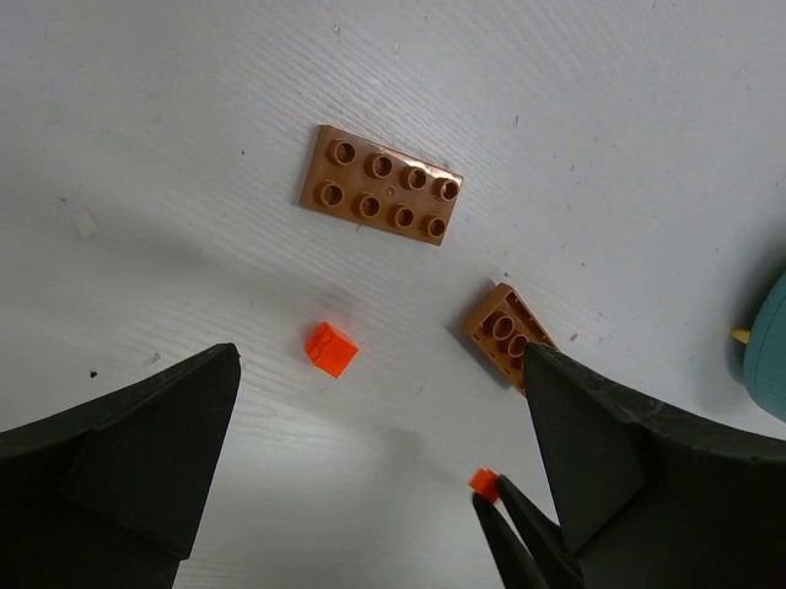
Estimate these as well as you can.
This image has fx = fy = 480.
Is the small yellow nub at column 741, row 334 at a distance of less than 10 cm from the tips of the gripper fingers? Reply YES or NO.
NO
